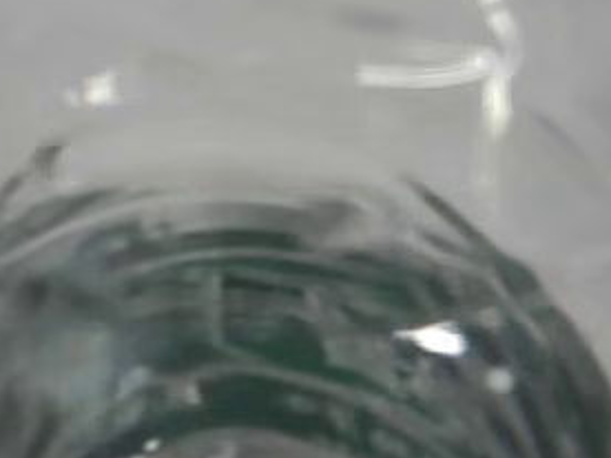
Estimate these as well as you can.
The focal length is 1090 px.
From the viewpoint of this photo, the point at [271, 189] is 28.1 centimeters away.
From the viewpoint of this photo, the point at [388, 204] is 28.3 centimeters away.
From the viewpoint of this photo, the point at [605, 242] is 27.9 centimeters away.
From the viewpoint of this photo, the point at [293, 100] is 32.6 centimeters away.
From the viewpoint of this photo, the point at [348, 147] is 30.6 centimeters away.
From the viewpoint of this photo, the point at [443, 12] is 40.0 centimeters away.
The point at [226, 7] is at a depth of 38.0 centimeters.
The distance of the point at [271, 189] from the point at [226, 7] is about 12.2 centimeters.
